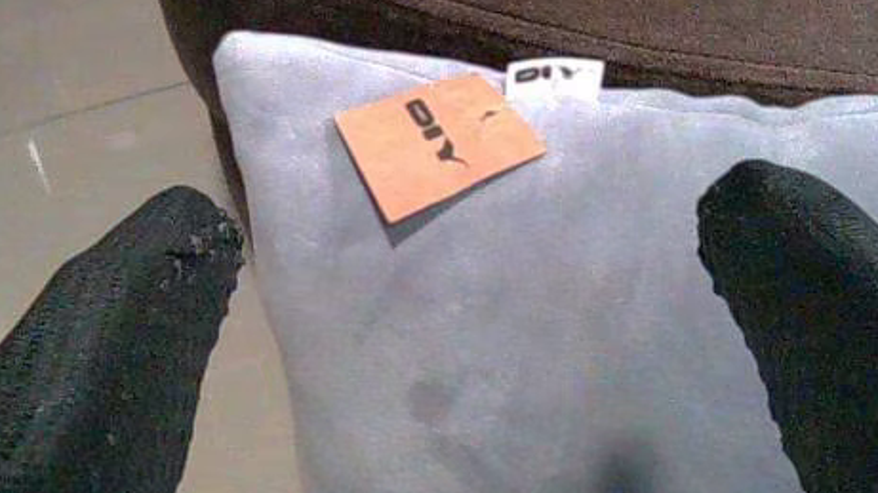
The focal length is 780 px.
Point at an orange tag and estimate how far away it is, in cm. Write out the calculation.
Position in the image: (433, 141)
Endpoints: (360, 171), (505, 103)
Size in pixels = sqrt((505 - 360)^2 + (171 - 103)^2) = 160 px
Physical size: about 5.0 cm
Depth = focal length * physical size / size in pixels = 780 * 5.0 / 160 = 24.4 cm
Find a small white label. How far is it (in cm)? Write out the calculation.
Position in the image: (547, 77)
Endpoints: (505, 78), (600, 80)
Size in pixels = sqrt((600 - 505)^2 + (80 - 78)^2) = 95 px
Physical size: about 3.0 cm
Depth = focal length * physical size / size in pixels = 780 * 3.0 / 95 = 24.6 cm
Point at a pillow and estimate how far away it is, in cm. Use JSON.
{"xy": [538, 433], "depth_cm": 21.2}
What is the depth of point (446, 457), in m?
0.225
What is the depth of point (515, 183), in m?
0.226
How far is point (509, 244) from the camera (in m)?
0.219
